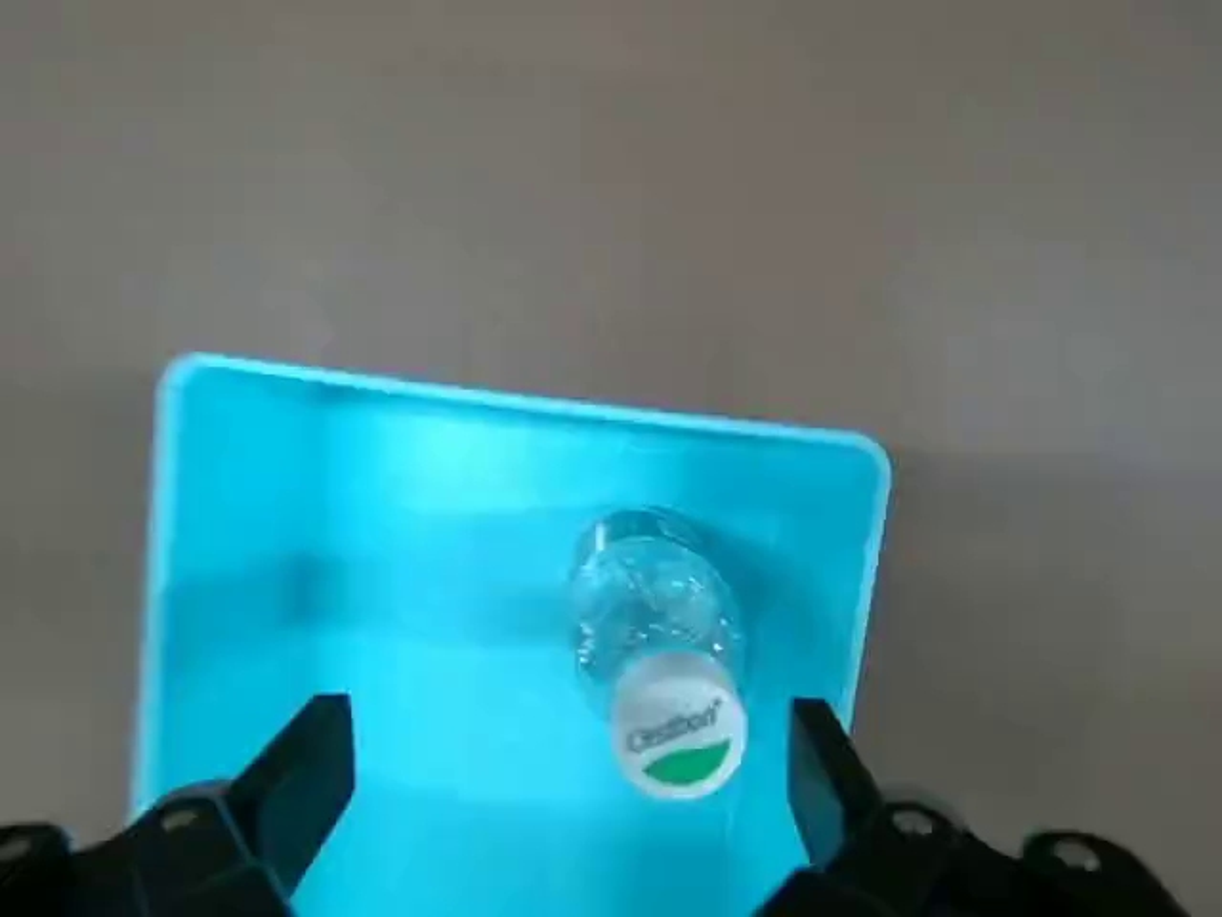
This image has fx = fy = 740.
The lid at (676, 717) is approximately 3 cm in width.
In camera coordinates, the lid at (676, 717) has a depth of 17 cm.
